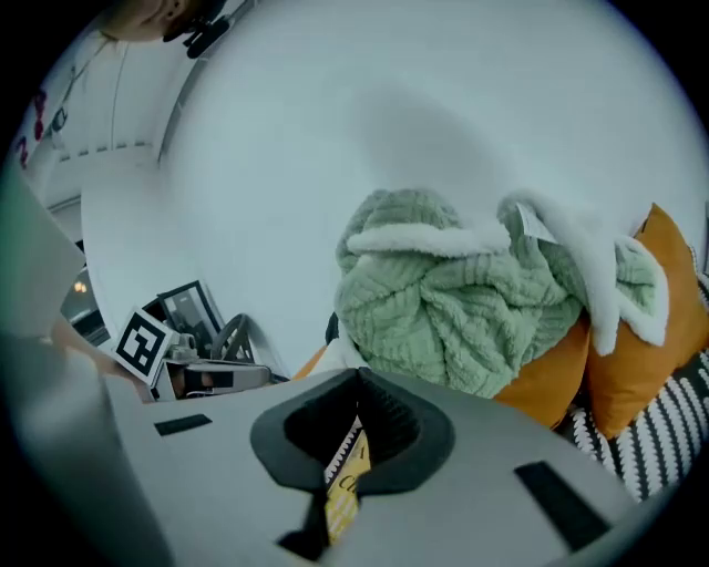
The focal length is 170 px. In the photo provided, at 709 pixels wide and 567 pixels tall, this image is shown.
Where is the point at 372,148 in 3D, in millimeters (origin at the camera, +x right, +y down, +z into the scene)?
(36, -370, 371)

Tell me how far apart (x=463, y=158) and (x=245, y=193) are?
0.830 m

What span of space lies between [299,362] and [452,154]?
46.63 inches

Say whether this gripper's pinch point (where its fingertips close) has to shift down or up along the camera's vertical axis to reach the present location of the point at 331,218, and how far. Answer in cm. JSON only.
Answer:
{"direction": "up", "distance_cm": 26.7}

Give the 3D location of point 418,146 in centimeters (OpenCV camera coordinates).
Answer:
(14.6, -34.7, 32.7)

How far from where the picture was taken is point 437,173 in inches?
13.24

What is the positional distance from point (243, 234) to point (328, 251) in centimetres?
51.2

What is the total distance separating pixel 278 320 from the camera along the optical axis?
843 millimetres

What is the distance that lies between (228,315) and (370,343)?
1.411 metres

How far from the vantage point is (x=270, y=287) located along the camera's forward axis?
0.754 m

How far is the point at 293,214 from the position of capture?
0.550 meters

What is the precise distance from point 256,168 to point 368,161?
1.627ft

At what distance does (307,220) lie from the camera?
537 millimetres

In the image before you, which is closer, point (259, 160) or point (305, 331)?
point (259, 160)

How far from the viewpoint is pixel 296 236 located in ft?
1.905

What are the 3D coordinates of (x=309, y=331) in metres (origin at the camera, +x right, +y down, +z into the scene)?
(-0.240, 0.220, 0.767)

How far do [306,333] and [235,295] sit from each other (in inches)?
24.01

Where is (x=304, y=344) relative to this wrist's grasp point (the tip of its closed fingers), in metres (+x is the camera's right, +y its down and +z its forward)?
(-0.289, 0.262, 0.727)

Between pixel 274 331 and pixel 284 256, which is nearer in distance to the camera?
pixel 284 256

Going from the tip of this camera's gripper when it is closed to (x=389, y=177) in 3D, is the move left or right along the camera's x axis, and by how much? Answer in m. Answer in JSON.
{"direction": "right", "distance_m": 0.085}

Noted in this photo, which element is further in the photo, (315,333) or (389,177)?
(315,333)

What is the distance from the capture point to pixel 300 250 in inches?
23.49

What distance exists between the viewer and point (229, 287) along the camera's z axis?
94.9cm

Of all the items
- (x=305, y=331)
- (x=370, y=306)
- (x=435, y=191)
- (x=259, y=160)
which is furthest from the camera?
(x=305, y=331)

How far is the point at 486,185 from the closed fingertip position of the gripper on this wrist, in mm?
463

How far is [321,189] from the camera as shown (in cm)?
47.4

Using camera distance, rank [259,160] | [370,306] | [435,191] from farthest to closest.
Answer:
[259,160] → [435,191] → [370,306]
